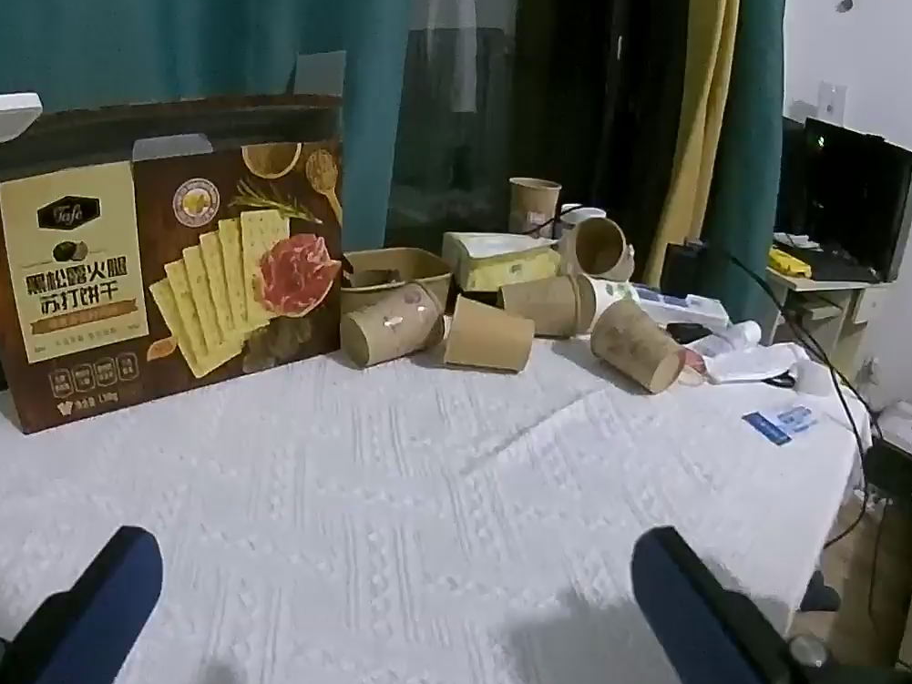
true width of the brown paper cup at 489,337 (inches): 2.3
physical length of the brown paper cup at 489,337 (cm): 8.1
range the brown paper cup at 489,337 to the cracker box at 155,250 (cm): 31.5
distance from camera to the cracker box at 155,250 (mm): 423
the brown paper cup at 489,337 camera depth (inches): 20.9
